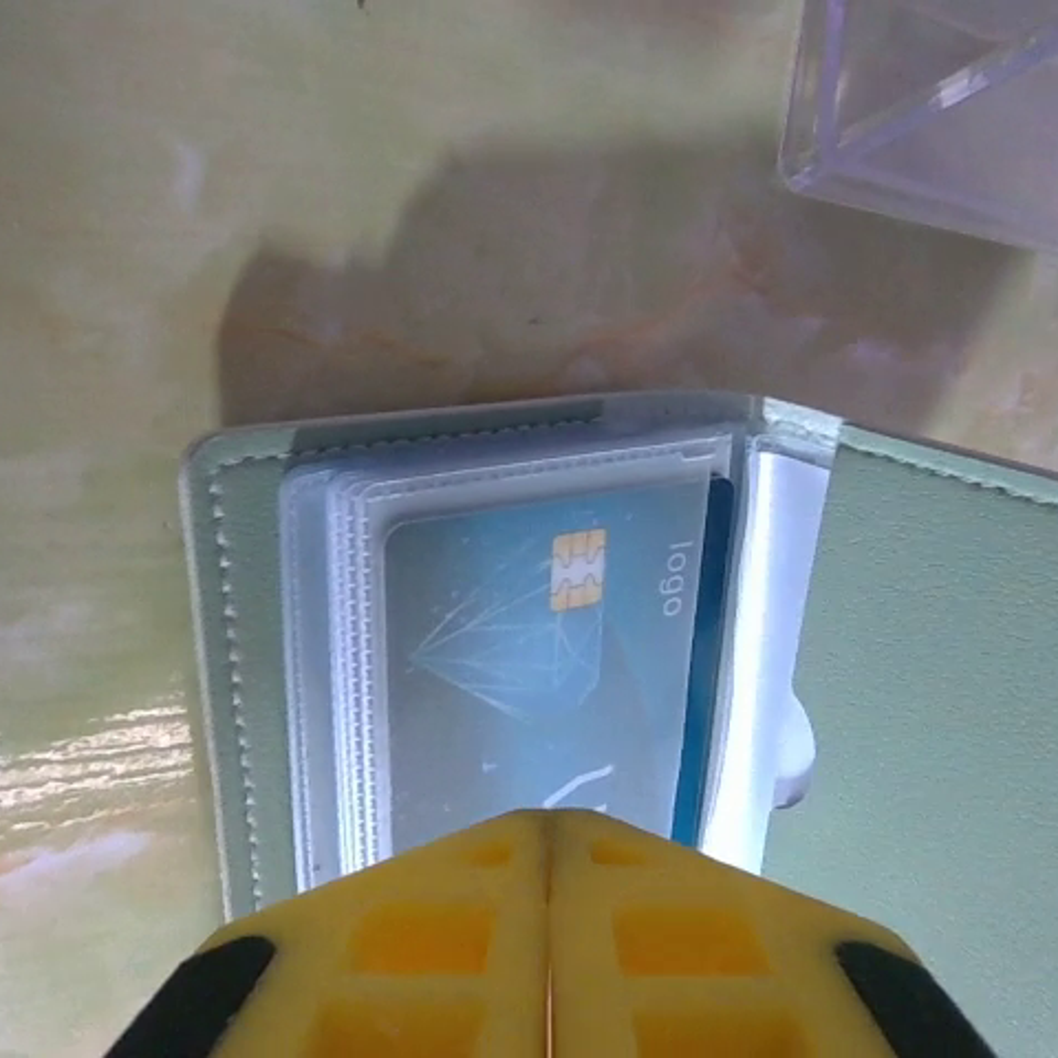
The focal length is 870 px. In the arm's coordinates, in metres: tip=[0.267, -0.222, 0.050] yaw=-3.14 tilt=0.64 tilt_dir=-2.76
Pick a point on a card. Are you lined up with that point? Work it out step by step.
Card: pixel (521, 649)
Where the gripper would land if lowered vertically: (465, 725)
Gap right in the picture: about 0.008 m
Gap up in the picture: about 0.009 m
Picture right, in the arm's axes = (cos(yaw), sin(yaw)) = (cos(-3.14), sin(-3.14)) = (-1.000, -0.002)
Picture up, in the arm's axes = (-sin(yaw), cos(yaw)) = (0.002, -1.000)
Move = gap right * picture right + gap up * picture up = 0.008 * (-1.000, -0.002) + 0.009 * (0.002, -1.000) = (-0.008, -0.009) m
New position = tip + move = (0.267, -0.222) + (-0.008, -0.009) = (0.259, -0.231) m
Length of the move = sqrt((-0.008)^2 + (-0.009)^2) = 0.012 m
Lined up (within 0.02 m)? 0.012 < 0.02, so yes
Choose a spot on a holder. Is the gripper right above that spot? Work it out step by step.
Holder: pixel (1003, 664)
Where the gripper would land if lowered vertically: (465, 725)
Gap right in the picture: about 0.046 m
Gap up in the picture: about 0.014 m
Picture right, in the arm's axes = (cos(yaw), sin(yaw)) = (cos(-3.14), sin(-3.14)) = (-1.000, -0.002)
Picture up, in the arm's axes = (-sin(yaw), cos(yaw)) = (0.002, -1.000)
Move = gap right * picture right + gap up * picture up = 0.046 * (-1.000, -0.002) + 0.014 * (0.002, -1.000) = (-0.046, -0.014) m
New position = tip + move = (0.267, -0.222) + (-0.046, -0.014) = (0.221, -0.236) m
Length of the move = sqrt((-0.046)^2 + (-0.014)^2) = 0.048 m
Lined up (within 0.02 m)? 0.048 >= 0.02, so no
